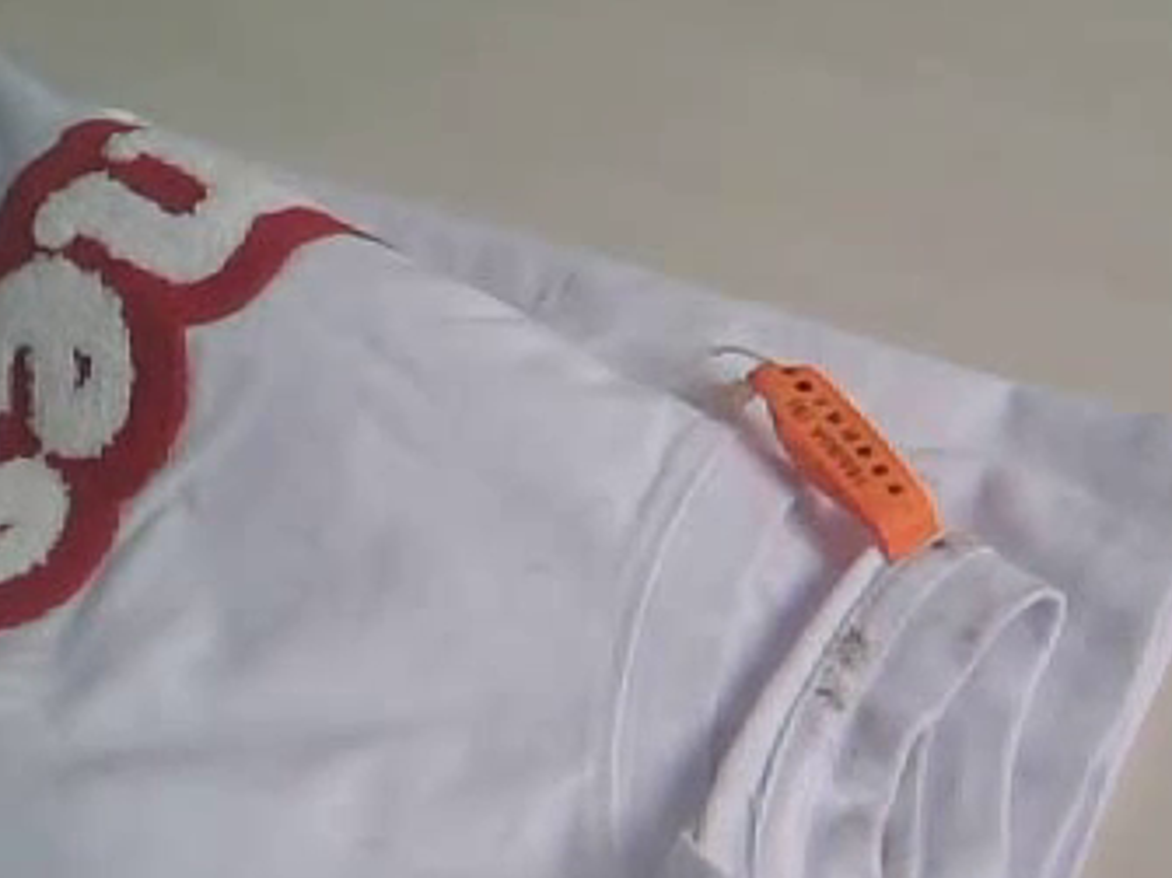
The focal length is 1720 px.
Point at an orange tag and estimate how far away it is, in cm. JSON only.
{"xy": [837, 445], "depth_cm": 35.8}
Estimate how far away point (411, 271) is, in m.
0.39
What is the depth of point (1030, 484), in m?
0.37
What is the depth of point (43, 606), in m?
0.35
